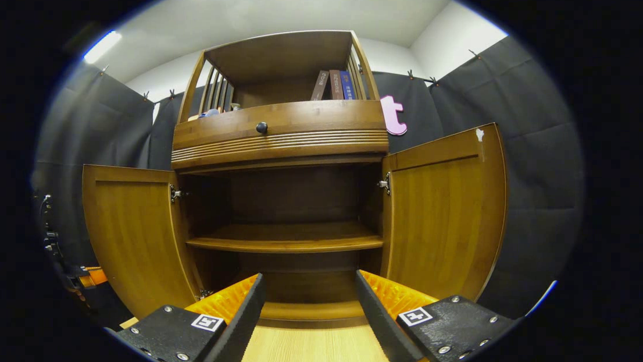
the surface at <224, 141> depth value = 39 cm.
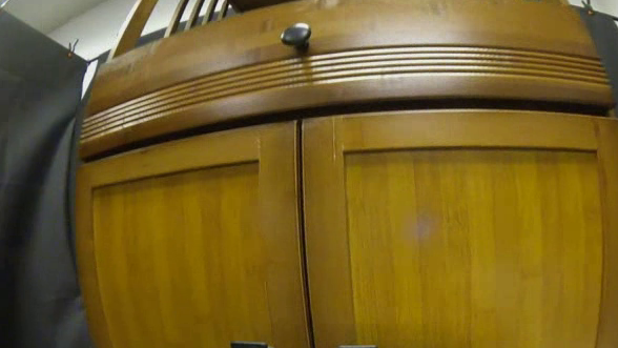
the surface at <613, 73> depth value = 72 cm.
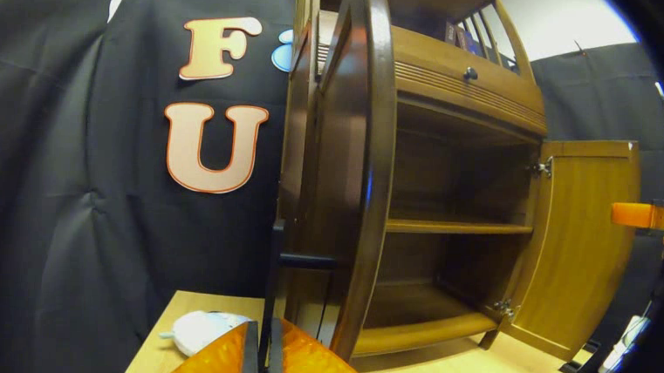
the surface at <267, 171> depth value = 89 cm.
